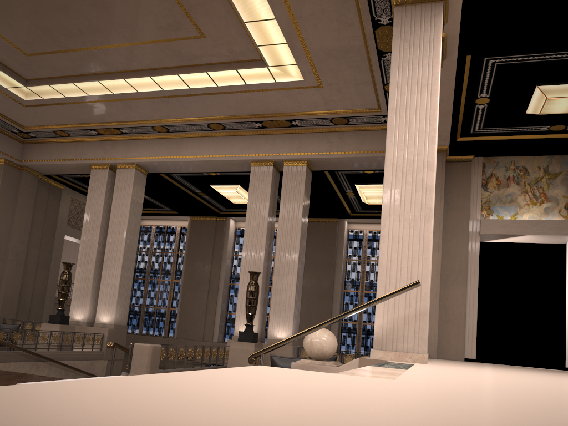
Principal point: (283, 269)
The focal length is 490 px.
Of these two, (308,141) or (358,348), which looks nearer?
(308,141)

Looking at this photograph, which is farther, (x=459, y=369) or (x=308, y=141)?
(x=308, y=141)

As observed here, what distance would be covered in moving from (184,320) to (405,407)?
837 inches

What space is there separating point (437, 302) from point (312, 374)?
1020cm

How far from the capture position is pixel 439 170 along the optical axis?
12.5m

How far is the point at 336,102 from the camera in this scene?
12737 mm

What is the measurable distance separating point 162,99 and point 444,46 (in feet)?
26.1

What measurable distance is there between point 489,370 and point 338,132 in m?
9.58

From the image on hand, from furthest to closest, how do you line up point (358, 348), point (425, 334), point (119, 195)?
1. point (358, 348)
2. point (119, 195)
3. point (425, 334)

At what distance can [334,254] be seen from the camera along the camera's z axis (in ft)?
67.4

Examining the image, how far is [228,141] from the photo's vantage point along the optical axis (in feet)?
49.1

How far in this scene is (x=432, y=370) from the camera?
14.3 ft

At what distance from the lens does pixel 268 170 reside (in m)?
14.6

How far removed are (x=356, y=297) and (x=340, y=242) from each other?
242 centimetres

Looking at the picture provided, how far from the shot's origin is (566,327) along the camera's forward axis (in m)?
12.3

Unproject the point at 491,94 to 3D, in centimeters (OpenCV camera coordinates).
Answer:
(430, -362, 1011)

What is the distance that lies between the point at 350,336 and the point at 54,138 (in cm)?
1347

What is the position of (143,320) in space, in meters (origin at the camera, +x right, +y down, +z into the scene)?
(-6.72, 2.45, 23.35)

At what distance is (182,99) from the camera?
1329 centimetres

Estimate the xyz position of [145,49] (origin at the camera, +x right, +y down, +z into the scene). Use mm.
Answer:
(-3208, -5079, 11281)

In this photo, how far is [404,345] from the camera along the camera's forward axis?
6.51 m

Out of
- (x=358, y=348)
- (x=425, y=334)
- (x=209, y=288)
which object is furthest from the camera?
(x=209, y=288)
